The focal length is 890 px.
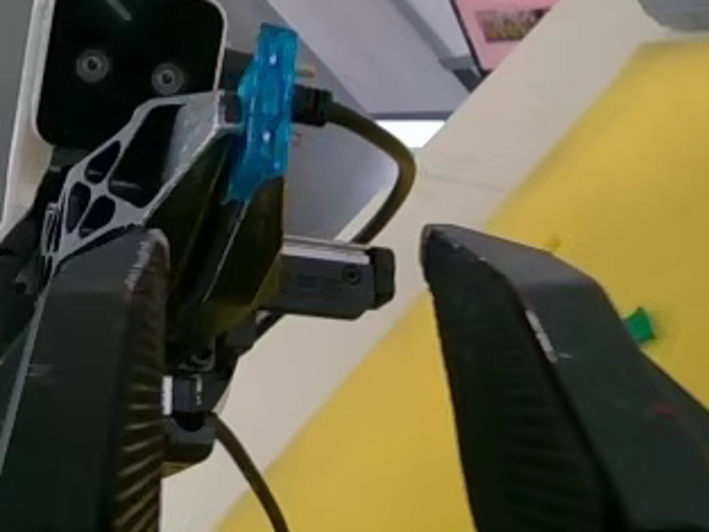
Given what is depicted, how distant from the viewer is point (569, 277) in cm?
8.3

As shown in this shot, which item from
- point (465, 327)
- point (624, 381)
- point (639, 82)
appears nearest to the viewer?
point (624, 381)

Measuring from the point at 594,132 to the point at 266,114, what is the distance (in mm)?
511

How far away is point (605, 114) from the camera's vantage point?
59.4 centimetres

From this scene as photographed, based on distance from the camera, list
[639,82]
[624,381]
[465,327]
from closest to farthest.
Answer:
[624,381] < [465,327] < [639,82]

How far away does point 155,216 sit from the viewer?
0.123m

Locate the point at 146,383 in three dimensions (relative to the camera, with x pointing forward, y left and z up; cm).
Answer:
(7.3, 1.7, -1.0)

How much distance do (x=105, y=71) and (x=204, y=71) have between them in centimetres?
2.4

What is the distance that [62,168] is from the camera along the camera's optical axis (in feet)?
0.653

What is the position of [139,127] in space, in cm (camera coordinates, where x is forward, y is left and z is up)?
(14.1, 3.5, 2.2)

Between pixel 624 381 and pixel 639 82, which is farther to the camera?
pixel 639 82

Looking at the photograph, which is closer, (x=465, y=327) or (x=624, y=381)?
(x=624, y=381)

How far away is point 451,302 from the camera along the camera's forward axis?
9.7cm

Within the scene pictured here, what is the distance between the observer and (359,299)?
0.199m

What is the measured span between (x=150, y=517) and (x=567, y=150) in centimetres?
55.2

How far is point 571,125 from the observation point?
612mm

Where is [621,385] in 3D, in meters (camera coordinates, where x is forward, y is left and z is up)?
(0.072, -0.019, -0.009)

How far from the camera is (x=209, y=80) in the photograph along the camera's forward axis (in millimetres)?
215

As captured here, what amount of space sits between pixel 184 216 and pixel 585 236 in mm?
415

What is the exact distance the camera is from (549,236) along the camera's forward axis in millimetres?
533

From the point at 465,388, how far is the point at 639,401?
0.027 meters

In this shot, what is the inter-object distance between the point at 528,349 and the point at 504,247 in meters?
0.017
